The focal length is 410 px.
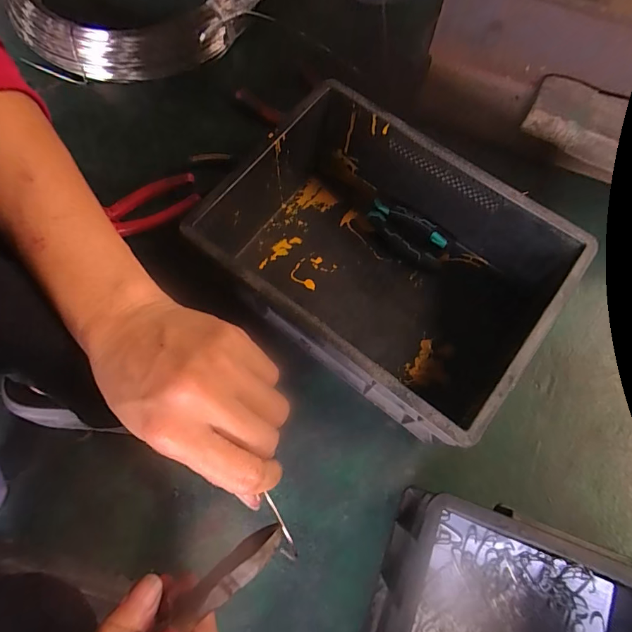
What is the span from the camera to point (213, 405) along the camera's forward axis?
0.585 ft

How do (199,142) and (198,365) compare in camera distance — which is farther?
(199,142)

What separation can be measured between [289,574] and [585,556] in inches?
10.78

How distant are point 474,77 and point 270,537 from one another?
657mm

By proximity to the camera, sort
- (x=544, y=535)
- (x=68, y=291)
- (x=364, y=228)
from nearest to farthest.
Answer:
1. (x=68, y=291)
2. (x=544, y=535)
3. (x=364, y=228)

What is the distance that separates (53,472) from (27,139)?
376 mm

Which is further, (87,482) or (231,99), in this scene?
(231,99)

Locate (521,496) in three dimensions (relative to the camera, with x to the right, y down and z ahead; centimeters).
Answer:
(22.6, 19.9, 45.2)

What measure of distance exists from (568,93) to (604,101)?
0.048 meters

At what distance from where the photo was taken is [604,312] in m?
0.536

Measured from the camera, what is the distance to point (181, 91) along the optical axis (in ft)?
1.962

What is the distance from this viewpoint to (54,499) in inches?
17.16

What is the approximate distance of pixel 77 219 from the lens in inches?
8.42

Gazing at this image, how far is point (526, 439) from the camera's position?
0.473 metres

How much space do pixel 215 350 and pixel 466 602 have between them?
40.7 centimetres

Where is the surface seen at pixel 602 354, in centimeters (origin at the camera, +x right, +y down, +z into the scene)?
(35.8, 4.8, 51.6)

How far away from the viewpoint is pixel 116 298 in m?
0.208

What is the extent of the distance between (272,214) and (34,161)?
1.064 feet

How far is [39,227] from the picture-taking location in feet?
0.670

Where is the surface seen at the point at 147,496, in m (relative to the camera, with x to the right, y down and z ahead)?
(-0.180, 0.194, 0.441)

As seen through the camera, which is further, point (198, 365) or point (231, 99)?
point (231, 99)

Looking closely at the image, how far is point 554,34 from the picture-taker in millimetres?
519

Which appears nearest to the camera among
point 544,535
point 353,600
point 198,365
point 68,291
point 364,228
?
point 198,365
